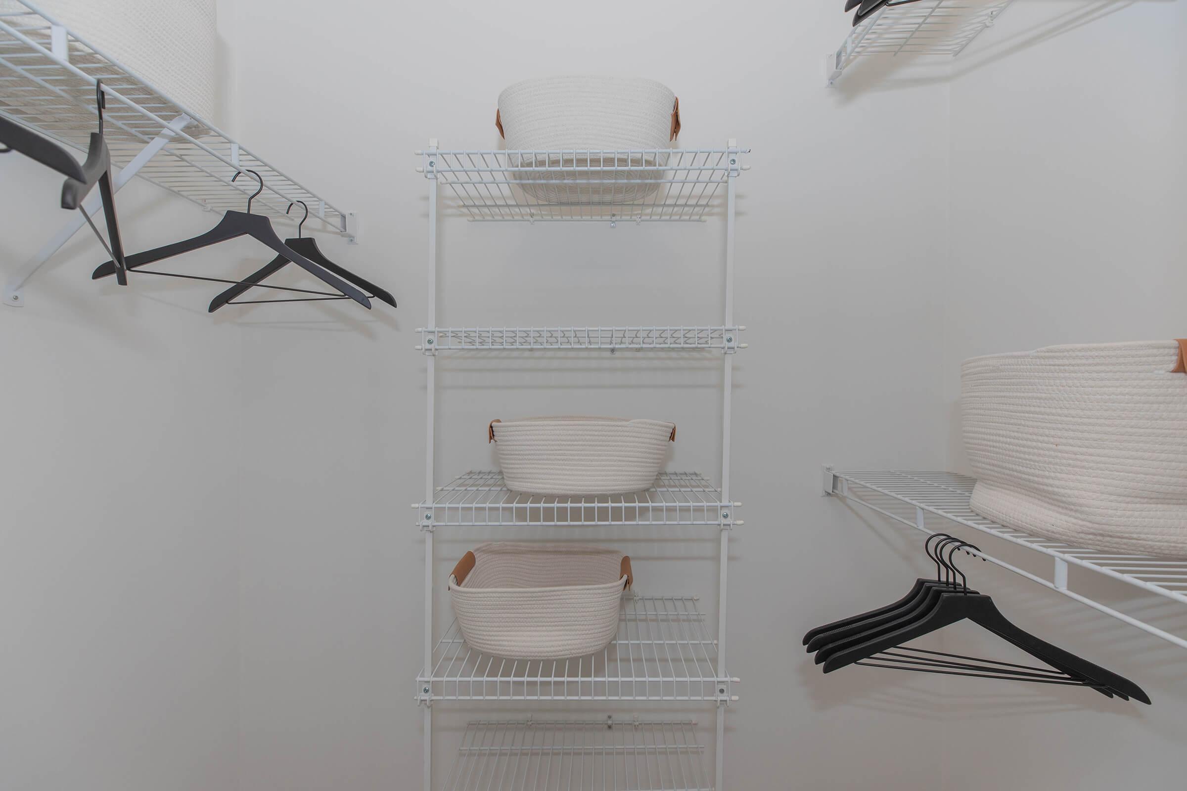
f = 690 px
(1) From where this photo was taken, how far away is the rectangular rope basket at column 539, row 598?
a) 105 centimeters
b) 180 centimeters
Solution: a)
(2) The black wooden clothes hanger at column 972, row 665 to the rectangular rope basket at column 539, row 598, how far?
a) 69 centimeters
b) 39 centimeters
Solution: a)
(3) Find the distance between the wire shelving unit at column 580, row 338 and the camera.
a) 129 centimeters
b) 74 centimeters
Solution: a)
